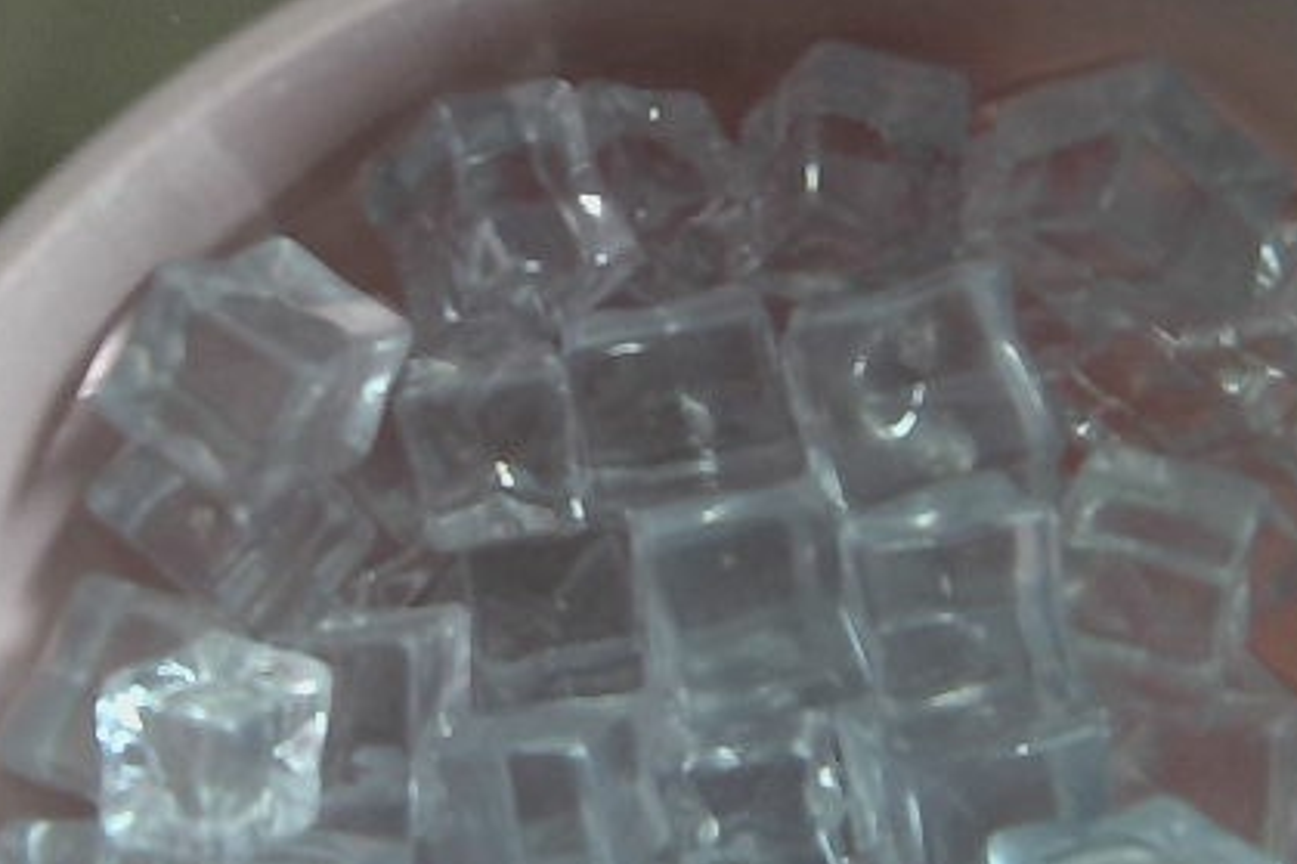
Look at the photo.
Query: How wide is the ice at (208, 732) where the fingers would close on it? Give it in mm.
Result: Something like 24 mm.
